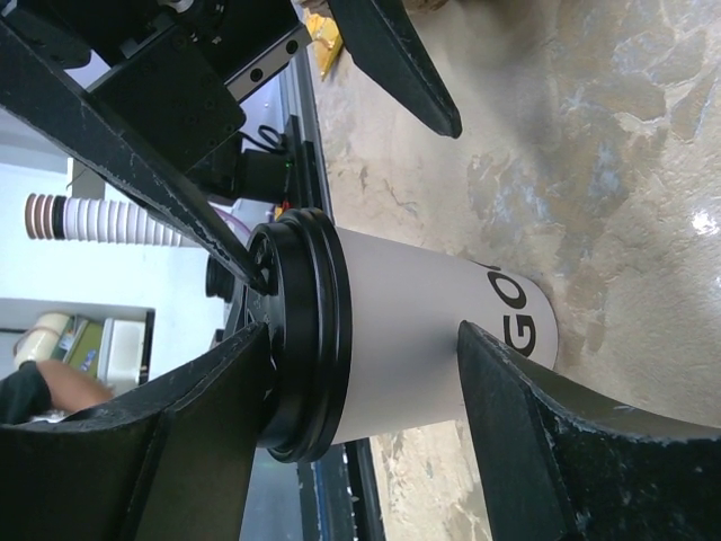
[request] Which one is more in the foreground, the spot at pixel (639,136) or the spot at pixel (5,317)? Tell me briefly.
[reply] The spot at pixel (639,136) is closest.
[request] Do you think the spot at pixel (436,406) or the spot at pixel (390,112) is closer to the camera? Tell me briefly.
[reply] The spot at pixel (436,406) is in front.
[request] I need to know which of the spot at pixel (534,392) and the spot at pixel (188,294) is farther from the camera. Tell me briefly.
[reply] The spot at pixel (188,294), I'd say.
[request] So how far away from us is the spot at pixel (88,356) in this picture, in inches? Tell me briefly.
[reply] Somewhere near 88.0 inches.
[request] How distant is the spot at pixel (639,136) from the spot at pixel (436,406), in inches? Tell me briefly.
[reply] roughly 4.8 inches
